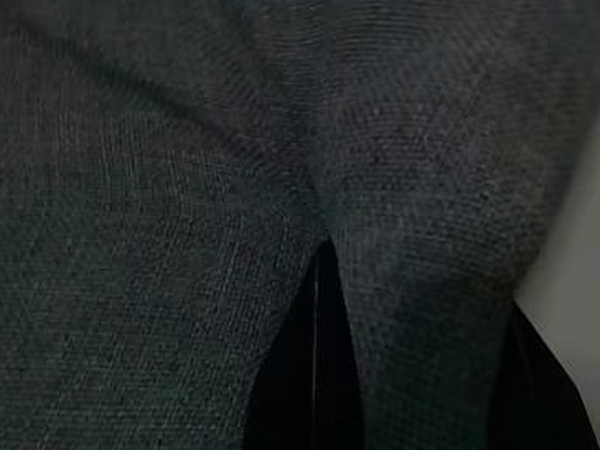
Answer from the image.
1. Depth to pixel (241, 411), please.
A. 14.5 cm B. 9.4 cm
B
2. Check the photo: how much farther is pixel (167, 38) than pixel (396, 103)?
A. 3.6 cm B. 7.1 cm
A
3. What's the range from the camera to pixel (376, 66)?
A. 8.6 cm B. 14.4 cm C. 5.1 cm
A
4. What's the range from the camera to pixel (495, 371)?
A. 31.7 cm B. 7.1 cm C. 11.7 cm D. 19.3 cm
B
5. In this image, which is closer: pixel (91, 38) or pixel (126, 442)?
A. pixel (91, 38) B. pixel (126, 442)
B
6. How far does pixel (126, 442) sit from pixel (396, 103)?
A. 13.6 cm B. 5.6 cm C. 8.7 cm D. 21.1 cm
B
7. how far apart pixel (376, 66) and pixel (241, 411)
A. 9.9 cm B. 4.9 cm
B
